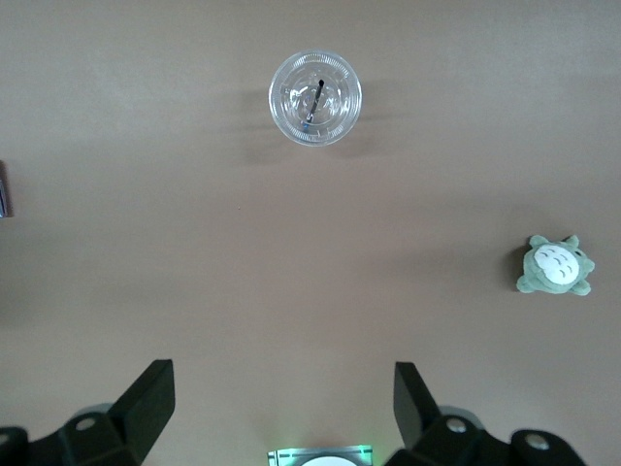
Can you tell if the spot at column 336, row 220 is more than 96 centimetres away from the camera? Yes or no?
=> no
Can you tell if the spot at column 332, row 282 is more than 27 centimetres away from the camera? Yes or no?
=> yes
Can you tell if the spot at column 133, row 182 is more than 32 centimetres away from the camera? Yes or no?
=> yes
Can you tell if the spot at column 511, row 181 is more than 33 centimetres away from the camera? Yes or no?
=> yes
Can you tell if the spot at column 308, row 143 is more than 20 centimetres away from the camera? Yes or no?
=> yes
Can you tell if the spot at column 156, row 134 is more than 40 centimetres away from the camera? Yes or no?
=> yes
